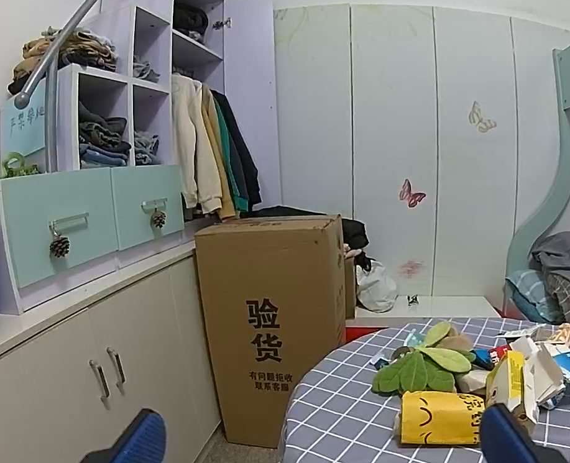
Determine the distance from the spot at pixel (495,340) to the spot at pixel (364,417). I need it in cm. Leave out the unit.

31.2

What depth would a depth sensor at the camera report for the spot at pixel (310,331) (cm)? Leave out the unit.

118.9

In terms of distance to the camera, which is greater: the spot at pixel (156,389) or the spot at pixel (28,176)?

spot at pixel (156,389)

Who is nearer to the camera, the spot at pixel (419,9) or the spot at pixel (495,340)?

spot at pixel (495,340)

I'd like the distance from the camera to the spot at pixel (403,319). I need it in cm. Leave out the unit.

150.7

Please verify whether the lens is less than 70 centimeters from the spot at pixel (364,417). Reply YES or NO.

YES

